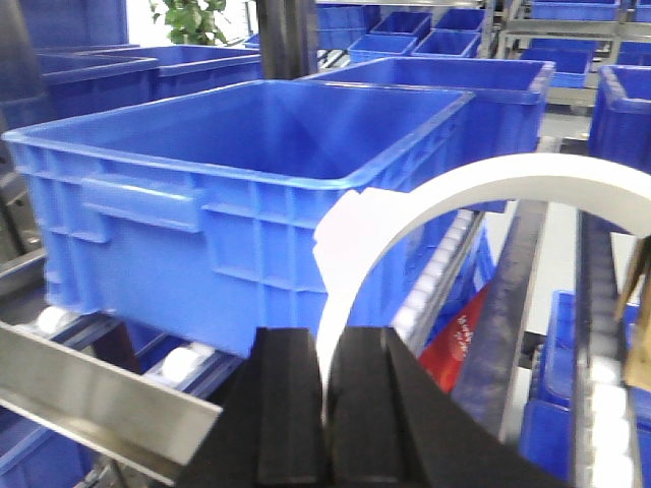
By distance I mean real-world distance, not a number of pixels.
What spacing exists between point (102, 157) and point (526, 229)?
1.566 ft

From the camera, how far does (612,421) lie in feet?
1.17

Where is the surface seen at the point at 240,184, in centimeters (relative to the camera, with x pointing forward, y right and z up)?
(31.6, -5.2, 2.7)

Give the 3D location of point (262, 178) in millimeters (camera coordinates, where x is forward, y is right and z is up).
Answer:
(304, -37, 29)

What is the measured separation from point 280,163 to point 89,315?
38.1 centimetres

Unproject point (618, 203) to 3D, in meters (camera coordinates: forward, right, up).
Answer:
(0.131, 0.077, 0.006)

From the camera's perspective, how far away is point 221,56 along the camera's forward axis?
1.26 m

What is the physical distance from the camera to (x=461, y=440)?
7.5cm

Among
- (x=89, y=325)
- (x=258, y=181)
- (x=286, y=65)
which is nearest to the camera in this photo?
(x=258, y=181)

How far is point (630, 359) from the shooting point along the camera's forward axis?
397 mm

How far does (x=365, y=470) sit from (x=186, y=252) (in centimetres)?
31.2

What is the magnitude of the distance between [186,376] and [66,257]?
0.490 feet

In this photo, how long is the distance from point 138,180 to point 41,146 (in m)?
0.09

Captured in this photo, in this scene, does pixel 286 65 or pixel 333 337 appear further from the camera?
pixel 286 65

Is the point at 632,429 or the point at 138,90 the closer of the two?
the point at 632,429

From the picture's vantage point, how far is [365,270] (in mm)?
147

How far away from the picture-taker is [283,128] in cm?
75.1

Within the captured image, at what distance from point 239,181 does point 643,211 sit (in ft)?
0.76

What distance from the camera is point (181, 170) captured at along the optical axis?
32.3 centimetres

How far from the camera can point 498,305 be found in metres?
0.44

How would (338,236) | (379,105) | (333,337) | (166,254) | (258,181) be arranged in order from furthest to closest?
(379,105)
(166,254)
(258,181)
(338,236)
(333,337)

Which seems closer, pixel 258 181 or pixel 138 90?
pixel 258 181

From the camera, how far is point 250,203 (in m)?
0.32
